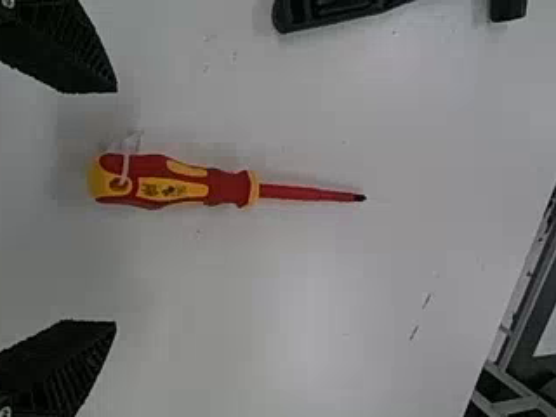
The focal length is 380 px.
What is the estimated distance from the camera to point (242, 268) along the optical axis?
0.282 meters

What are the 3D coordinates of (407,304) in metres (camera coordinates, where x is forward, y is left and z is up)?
(0.376, -0.126, -0.095)

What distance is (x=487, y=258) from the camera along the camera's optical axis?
0.406 meters

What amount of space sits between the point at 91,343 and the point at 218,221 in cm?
13.4

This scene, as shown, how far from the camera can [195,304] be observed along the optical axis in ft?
0.899

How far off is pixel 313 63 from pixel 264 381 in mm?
262

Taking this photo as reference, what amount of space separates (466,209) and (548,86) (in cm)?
13.6

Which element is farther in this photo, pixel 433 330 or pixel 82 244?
pixel 433 330

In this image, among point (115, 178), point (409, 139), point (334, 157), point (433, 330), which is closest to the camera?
point (115, 178)

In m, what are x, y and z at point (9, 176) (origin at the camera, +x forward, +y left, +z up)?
(0.199, 0.148, 0.018)

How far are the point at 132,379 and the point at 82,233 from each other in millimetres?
121

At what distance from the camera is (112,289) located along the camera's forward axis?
0.799ft

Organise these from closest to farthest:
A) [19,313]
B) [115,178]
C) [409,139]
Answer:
[115,178] < [19,313] < [409,139]

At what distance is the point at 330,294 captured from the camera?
0.328 m

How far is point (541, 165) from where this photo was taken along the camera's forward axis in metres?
0.395

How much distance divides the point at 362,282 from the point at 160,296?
0.176 meters

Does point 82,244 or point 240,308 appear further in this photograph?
point 240,308

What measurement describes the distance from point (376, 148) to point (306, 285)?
12.4 centimetres

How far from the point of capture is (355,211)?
311 mm

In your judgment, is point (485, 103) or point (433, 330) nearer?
point (485, 103)

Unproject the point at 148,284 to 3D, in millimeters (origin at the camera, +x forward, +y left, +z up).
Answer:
(253, 89, -52)

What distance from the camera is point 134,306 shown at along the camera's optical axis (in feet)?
0.833

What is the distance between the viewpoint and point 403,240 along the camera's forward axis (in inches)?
13.58
